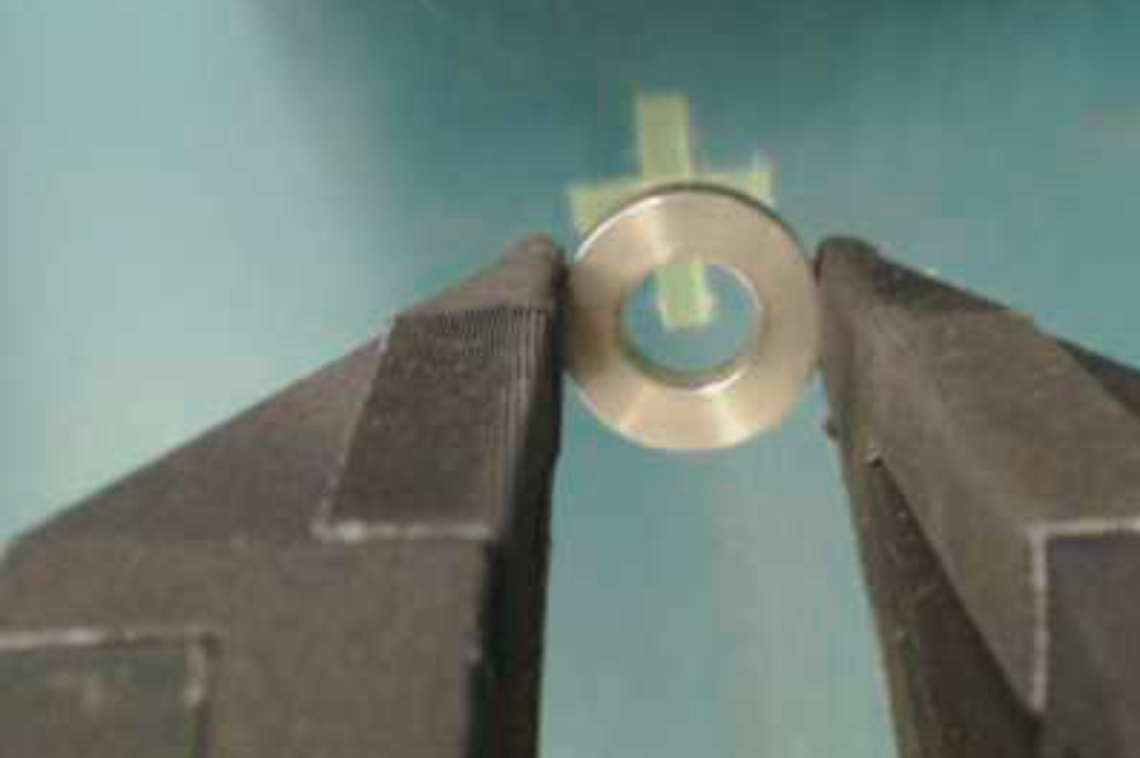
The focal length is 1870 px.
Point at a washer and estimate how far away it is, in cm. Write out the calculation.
Position in the image: (676, 412)
Edge pixels: (692, 188), (692, 449)
Span in pixels = 449 - 188 = 261 px
True span: about 2.2 cm
Depth = focal length * true span / span in pixels = 1870 * 2.2 / 261 = 15.8 cm
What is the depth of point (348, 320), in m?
0.22
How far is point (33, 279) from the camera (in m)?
0.22
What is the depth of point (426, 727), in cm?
8.0
